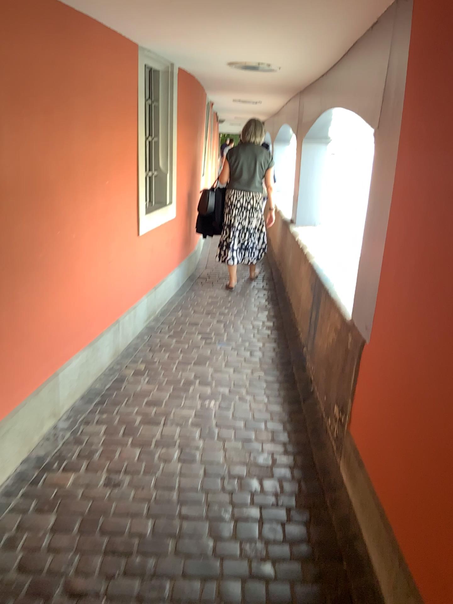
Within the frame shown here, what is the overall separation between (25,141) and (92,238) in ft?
2.78

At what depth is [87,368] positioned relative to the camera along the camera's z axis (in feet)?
9.73

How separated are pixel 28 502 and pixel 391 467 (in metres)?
1.41

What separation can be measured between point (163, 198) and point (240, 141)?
3.54 ft

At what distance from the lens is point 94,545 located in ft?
6.00

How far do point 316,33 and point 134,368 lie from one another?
221 centimetres

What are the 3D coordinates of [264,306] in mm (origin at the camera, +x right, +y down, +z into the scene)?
(356, 105, 4641)

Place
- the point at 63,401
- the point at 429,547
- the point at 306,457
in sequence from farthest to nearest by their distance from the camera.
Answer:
the point at 63,401
the point at 306,457
the point at 429,547

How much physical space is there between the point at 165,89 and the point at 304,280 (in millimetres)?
1928

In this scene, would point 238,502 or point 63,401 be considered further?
point 63,401

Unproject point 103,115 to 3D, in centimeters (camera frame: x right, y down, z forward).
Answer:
(-69, -101, 283)

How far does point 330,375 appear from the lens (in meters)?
2.58

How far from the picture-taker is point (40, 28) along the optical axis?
2090 mm

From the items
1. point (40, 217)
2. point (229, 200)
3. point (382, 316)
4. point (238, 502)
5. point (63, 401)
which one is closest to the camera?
point (382, 316)

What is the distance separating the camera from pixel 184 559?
1787 mm

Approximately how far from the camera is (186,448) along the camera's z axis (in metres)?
2.44

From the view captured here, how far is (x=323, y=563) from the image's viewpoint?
5.89ft

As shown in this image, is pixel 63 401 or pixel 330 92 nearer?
pixel 63 401

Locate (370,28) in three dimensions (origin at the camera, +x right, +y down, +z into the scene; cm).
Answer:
(67, -123, 232)

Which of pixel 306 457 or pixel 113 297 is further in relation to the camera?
pixel 113 297

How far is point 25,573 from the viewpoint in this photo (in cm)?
170

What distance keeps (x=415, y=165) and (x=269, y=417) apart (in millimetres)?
1625

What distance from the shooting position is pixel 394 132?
192 centimetres
